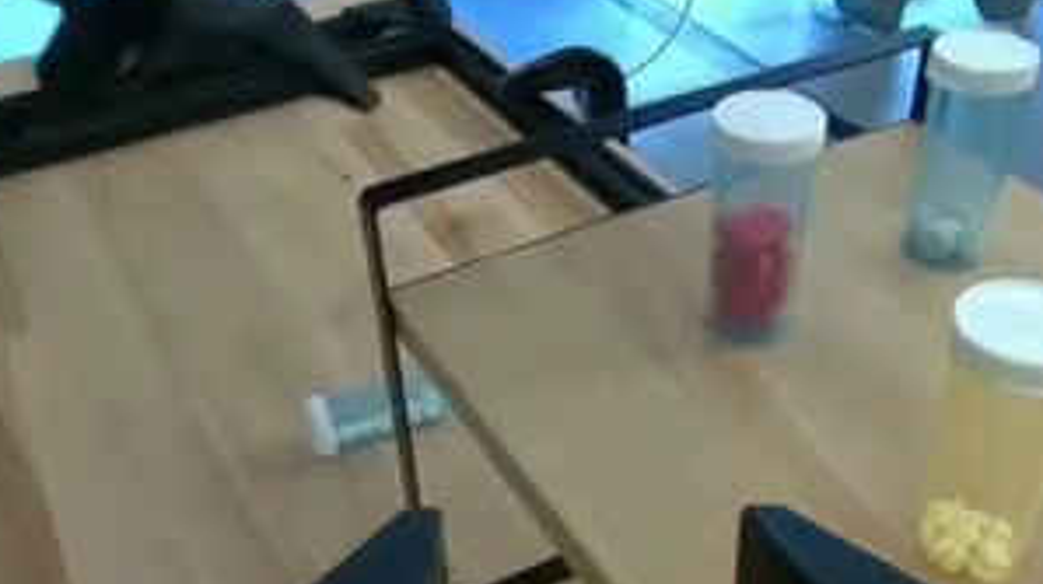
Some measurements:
Q1. What's the depth to the white-capped blue bottle seen at [981, 71]? Roughly is fine.
A1. ~0.28 m

Q2. Please tell me how long the white-capped blue bottle seen at [981, 71] is. Roughly is fine.
A2. ~0.07 m

